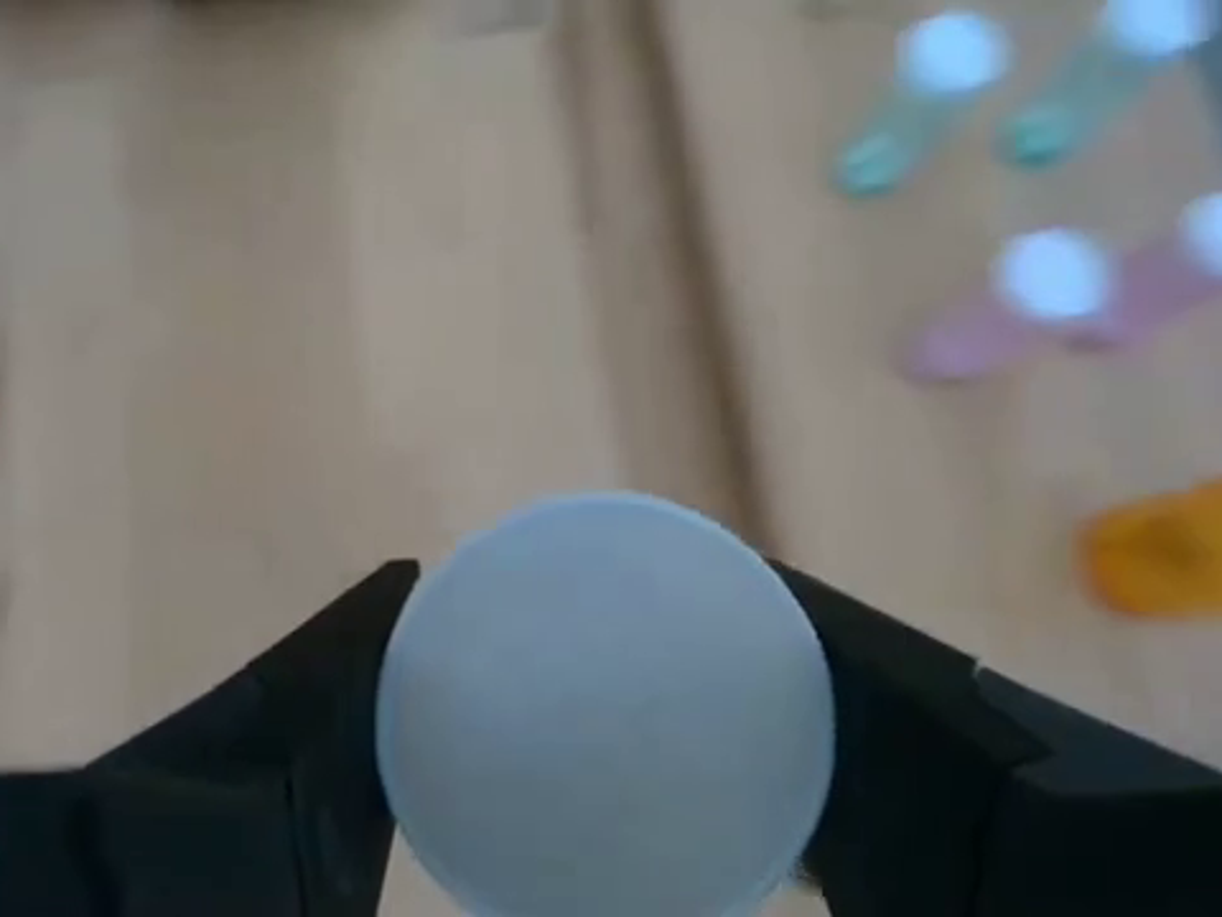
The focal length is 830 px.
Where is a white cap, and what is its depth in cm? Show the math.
Pixel: (607, 709)
Edges: (378, 705), (831, 705)
Apparent span = 831 - 378 = 453 px
True span ≈ 4.2 cm
Distance = focal length × true span / apparent span = 830 × 4.2 / 453 = 7.7 cm
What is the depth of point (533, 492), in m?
0.316
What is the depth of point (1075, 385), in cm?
27.8
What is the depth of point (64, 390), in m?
0.325
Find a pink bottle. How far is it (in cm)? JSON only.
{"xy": [1042, 301], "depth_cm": 22.1}
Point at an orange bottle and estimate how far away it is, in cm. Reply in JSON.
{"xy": [1195, 551], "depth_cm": 22.9}
